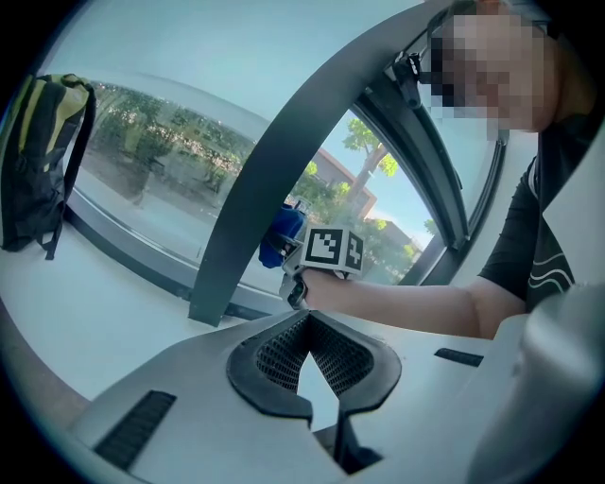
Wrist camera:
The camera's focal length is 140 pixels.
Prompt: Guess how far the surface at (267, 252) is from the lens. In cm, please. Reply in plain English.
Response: I'd say 30.1 cm.

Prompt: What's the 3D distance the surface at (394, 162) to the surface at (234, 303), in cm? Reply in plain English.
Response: Roughly 60.9 cm.

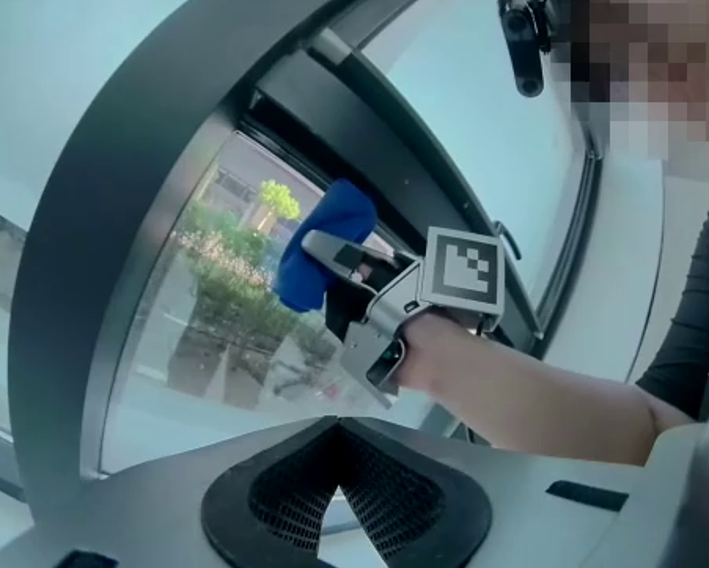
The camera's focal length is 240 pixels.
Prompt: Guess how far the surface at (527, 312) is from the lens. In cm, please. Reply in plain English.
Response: I'd say 51.6 cm.

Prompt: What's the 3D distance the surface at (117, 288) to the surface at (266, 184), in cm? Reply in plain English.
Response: Roughly 20.4 cm.

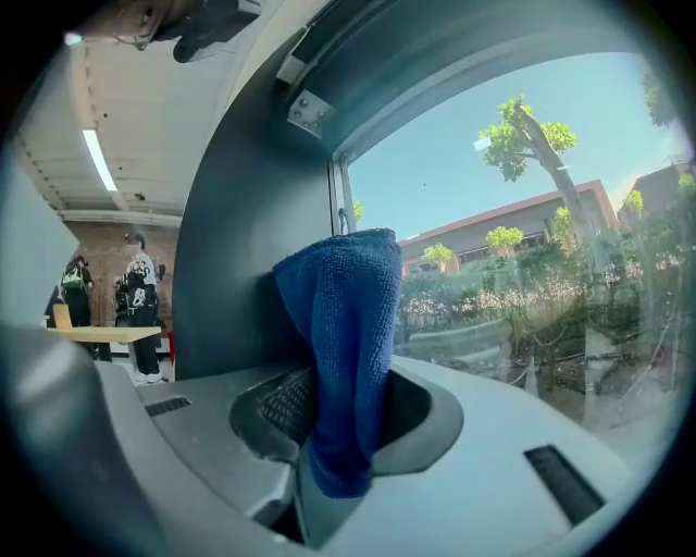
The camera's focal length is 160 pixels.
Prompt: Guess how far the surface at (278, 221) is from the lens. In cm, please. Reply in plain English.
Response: I'd say 11.1 cm.

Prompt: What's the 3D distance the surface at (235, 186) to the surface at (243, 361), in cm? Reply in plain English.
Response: Roughly 11.3 cm.

